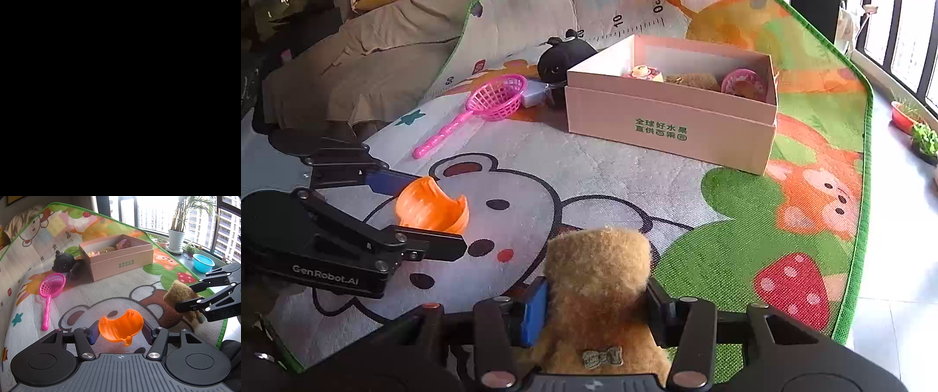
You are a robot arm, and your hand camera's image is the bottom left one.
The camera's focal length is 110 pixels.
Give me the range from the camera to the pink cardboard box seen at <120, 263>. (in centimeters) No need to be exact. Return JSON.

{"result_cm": 29}

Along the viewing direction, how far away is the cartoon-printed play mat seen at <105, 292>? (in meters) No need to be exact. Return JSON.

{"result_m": 0.26}

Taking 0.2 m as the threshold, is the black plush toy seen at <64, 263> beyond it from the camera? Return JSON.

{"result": true}

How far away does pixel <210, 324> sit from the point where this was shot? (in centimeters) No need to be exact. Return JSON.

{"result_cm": 16}

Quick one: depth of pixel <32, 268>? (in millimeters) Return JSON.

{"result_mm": 446}

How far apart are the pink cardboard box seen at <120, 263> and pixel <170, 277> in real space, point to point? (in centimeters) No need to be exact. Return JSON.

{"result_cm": 14}

